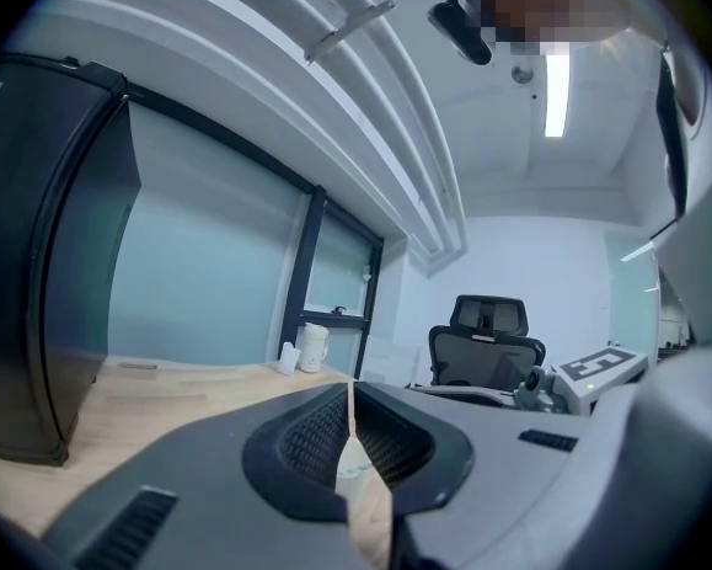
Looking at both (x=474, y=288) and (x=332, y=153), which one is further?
(x=474, y=288)

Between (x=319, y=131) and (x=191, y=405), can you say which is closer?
(x=191, y=405)

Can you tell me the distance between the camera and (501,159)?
6.400 ft

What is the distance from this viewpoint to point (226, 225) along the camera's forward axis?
80.3 centimetres

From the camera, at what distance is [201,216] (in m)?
0.691

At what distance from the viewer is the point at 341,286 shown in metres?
1.544

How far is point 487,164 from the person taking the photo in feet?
6.965

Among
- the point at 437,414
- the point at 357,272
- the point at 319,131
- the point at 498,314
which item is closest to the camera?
the point at 437,414

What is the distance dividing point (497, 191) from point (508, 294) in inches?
58.91

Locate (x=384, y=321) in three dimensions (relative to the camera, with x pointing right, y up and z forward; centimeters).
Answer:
(26.6, -34.6, 170.6)

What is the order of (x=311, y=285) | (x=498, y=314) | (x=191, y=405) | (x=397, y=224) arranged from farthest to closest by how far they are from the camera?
(x=397, y=224) > (x=311, y=285) > (x=498, y=314) > (x=191, y=405)

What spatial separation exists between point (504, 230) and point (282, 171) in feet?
8.632

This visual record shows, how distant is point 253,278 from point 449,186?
1463 mm

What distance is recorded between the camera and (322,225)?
1.318 meters

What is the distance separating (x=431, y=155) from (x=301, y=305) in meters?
2.572

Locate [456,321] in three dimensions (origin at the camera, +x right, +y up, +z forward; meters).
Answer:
(0.469, -0.171, 0.799)

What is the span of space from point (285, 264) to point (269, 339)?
0.481 meters

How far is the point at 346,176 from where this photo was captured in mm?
1030

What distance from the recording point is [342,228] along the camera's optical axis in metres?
1.498

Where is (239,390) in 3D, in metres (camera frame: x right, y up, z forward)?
(-0.311, -0.287, 0.404)

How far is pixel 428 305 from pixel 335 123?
225.8cm

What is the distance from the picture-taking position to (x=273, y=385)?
491mm

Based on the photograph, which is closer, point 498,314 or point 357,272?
point 498,314
